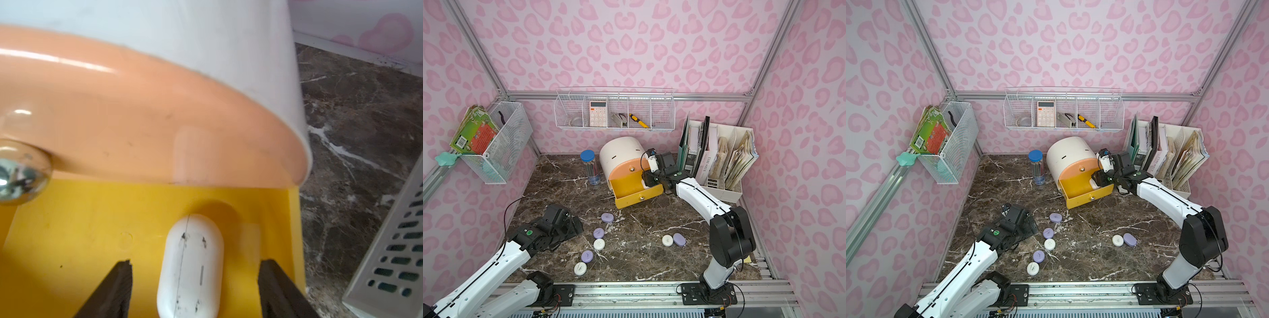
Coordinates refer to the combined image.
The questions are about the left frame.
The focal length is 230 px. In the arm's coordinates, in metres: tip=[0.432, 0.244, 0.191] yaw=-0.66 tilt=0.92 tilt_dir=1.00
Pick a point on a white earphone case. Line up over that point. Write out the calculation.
White earphone case: pixel (190, 275)
Where the gripper would land: (202, 270)
Error right in the image ≈ -0.008 m
Error up in the image ≈ -0.003 m
Image right, in the arm's axes = (cos(yaw), sin(yaw)) = (cos(-0.66), sin(-0.66)) = (0.790, -0.613)
Image up, in the arm's axes = (-sin(yaw), cos(yaw)) = (0.613, 0.790)
Move = error right × image right + error up × image up = -0.008 × (0.790, -0.613) + (-0.003) × (0.613, 0.790) = (-0.008, 0.003) m
Target = tip + move = (0.432, 0.244) + (-0.008, 0.003) = (0.424, 0.247) m
Distance to move = √((-0.008)² + 0.003²) = 0.009 m
Lined up before moving (within 0.02 m)? 0.009 < 0.02, so yes
